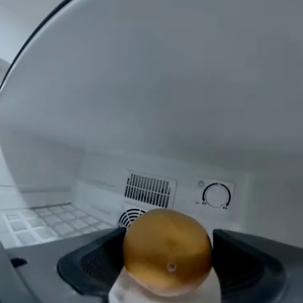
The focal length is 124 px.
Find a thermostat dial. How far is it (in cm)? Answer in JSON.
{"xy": [215, 195], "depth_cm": 19.0}
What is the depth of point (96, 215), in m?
0.230
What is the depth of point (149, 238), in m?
0.068
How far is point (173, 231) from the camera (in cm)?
7.0
